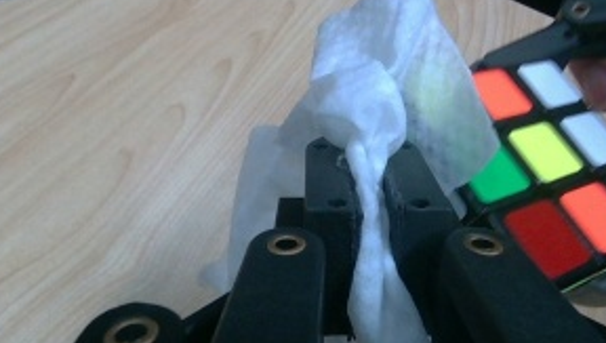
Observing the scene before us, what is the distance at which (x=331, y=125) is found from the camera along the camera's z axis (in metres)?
0.10

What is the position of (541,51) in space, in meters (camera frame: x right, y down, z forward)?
(0.086, -0.043, 0.159)

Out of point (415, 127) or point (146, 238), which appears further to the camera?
point (146, 238)

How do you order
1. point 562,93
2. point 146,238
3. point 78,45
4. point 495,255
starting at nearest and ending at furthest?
point 495,255
point 562,93
point 146,238
point 78,45

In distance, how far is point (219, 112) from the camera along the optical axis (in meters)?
0.27

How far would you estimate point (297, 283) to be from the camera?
64 mm

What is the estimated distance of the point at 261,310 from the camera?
0.193 feet

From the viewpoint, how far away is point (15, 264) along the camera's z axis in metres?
0.20

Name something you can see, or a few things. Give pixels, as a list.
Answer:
- white wipe [396,85]

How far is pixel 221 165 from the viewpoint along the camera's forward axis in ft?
0.81

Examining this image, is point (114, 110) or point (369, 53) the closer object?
point (369, 53)

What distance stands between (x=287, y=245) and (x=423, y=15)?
0.242 ft

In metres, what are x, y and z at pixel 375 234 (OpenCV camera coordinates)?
(0.013, 0.012, 0.084)

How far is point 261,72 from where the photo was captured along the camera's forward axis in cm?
29.2

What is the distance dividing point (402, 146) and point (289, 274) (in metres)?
0.05

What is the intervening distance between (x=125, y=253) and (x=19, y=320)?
4.6 cm

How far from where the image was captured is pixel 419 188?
0.280ft

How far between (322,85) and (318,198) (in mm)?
29
